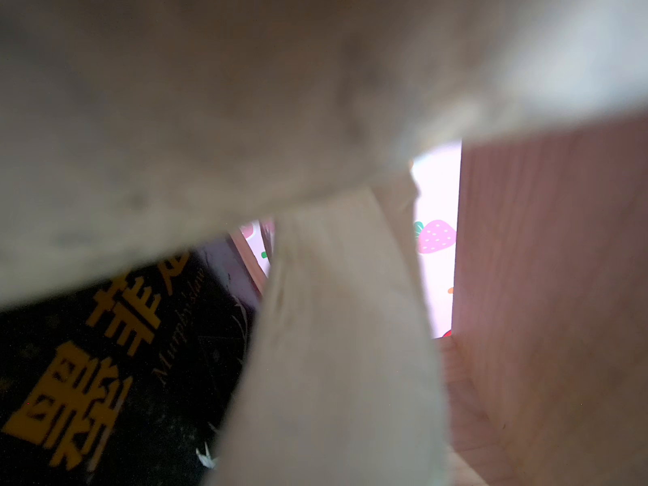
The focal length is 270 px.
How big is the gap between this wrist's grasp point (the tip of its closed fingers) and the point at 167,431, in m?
0.057

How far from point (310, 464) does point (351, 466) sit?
0.050ft

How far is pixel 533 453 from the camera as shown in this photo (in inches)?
8.66

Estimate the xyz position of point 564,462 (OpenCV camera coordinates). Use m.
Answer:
(0.160, 0.136, 0.181)

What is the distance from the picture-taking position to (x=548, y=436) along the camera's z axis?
193 mm

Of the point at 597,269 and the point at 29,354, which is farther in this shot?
the point at 597,269

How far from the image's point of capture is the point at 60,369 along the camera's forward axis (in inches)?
2.75

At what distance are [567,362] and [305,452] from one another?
170 millimetres

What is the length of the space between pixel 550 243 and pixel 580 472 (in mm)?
135

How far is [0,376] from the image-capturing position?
0.058 metres

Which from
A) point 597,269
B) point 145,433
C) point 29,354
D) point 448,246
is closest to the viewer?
point 29,354

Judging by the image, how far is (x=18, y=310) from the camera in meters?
0.066

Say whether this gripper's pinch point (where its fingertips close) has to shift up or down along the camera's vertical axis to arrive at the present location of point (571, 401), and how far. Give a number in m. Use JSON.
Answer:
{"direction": "down", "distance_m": 0.031}

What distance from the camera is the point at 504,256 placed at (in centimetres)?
20.2

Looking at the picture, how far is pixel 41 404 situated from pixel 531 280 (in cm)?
23.2

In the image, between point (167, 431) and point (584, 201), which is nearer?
point (167, 431)

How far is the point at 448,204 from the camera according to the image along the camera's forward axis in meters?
0.411

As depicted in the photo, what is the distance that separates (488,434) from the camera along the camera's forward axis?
11.72 inches

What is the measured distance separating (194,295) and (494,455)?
0.341 meters

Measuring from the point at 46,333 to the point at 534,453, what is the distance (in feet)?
1.039

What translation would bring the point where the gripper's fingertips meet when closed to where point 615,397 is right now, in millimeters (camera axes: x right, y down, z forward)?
(142, 13, 39)

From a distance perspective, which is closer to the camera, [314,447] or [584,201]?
[314,447]

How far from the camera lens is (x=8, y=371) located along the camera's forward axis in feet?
0.196

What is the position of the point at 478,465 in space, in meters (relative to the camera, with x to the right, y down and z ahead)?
(0.162, 0.219, 0.282)

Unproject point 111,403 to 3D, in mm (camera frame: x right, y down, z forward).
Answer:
(-67, 47, 80)

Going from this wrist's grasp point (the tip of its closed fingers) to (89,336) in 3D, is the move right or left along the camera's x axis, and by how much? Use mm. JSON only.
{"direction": "left", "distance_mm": 68}

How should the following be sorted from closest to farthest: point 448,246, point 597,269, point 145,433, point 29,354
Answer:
point 29,354 → point 145,433 → point 597,269 → point 448,246
